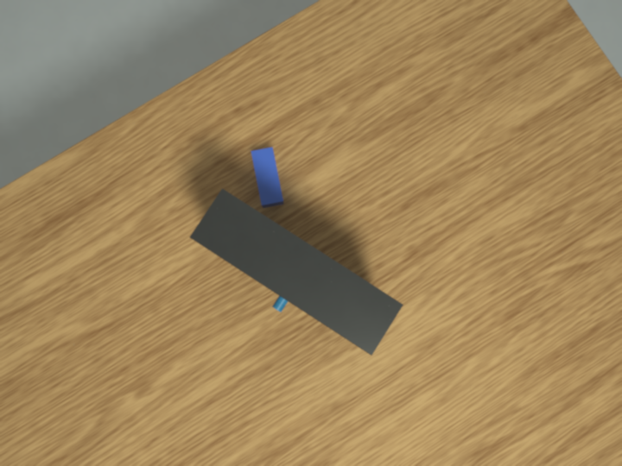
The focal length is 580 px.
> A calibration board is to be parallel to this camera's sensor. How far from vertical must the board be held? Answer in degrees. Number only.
84
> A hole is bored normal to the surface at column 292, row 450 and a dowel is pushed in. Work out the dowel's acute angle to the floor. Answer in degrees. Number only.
90
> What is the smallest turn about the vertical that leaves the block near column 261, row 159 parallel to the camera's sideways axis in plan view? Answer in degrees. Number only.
79
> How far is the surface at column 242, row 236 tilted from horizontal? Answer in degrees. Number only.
0
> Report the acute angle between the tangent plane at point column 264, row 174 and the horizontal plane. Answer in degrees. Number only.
0
